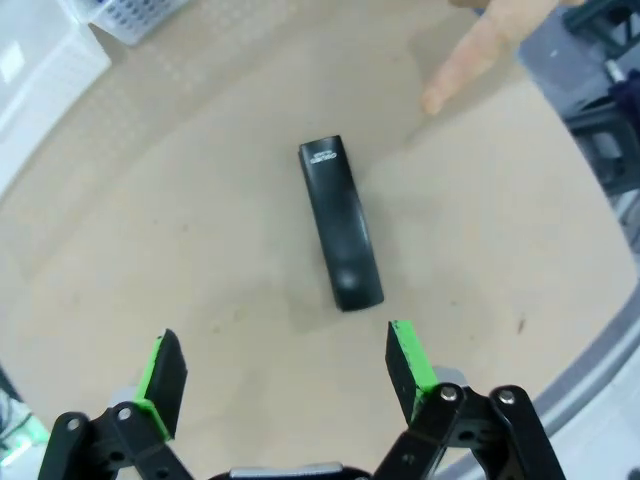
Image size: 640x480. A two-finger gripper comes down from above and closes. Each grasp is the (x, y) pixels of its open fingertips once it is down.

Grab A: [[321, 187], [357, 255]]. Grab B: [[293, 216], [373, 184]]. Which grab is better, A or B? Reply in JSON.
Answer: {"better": "B", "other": "too_narrow"}

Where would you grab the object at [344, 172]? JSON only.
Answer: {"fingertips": [[301, 230], [377, 212]]}

